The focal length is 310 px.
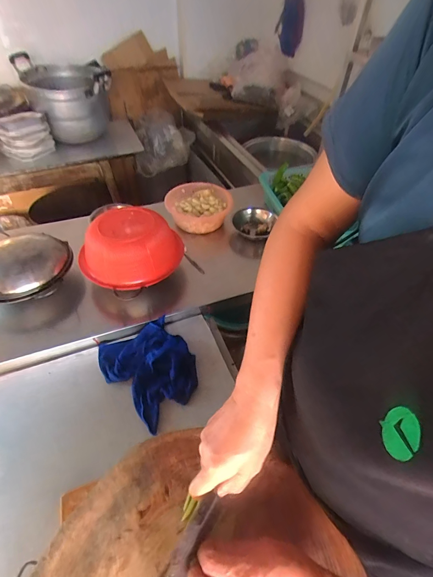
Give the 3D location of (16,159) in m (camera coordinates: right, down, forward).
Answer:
(-0.756, -0.487, 1.187)

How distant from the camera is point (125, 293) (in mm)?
727

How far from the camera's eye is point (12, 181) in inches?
49.24

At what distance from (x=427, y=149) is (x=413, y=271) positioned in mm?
85

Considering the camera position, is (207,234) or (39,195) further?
(39,195)

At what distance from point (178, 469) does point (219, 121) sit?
1298 mm

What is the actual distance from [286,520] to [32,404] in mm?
488

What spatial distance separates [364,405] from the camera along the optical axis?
0.872 feet

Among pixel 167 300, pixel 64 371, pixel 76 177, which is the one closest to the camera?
pixel 64 371

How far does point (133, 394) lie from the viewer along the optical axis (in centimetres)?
61.2

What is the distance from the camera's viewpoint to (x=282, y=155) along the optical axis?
1387 millimetres

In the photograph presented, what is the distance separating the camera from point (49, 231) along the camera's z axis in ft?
3.079

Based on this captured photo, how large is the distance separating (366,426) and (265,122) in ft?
4.587

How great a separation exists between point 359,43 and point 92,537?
3.769ft

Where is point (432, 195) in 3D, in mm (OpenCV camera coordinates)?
(149, -64, 216)

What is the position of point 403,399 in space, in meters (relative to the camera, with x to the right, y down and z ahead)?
(0.142, 0.084, 0.238)

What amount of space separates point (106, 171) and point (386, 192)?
54.56 inches

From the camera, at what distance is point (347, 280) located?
0.284m

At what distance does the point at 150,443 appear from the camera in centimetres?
47.2

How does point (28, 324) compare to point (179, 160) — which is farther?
point (179, 160)

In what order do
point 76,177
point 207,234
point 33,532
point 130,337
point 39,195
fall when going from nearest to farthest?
point 33,532, point 130,337, point 207,234, point 76,177, point 39,195

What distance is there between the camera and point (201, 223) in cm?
88.1

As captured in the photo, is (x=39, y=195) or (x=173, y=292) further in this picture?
(x=39, y=195)
